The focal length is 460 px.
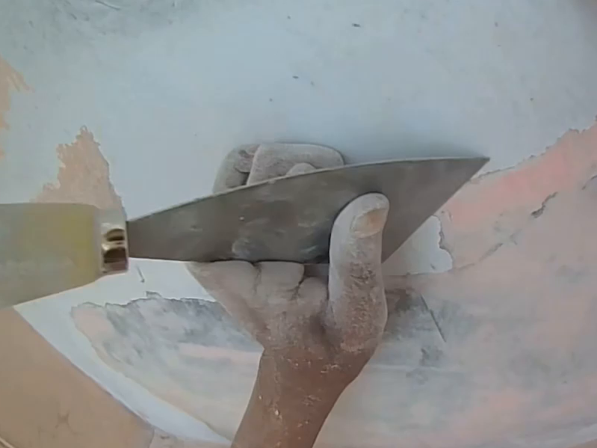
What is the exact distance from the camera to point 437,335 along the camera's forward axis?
0.24 metres

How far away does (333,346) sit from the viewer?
176 millimetres

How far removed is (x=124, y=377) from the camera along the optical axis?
0.50 meters

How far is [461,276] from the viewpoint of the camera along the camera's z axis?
0.20 m

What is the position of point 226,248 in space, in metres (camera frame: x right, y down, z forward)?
(-0.023, 0.007, 0.145)

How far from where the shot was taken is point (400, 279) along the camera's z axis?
21.5cm

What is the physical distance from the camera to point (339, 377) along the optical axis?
0.646 ft

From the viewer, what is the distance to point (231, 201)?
12.5cm

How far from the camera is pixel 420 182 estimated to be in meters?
0.15

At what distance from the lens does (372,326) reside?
170mm
